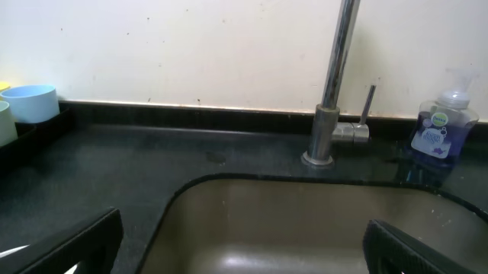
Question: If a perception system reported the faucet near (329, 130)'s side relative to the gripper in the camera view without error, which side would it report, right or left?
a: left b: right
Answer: b: right

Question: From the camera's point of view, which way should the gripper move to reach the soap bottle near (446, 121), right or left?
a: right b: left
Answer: a: right

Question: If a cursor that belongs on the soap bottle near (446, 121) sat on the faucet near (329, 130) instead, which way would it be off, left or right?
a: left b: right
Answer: a: left

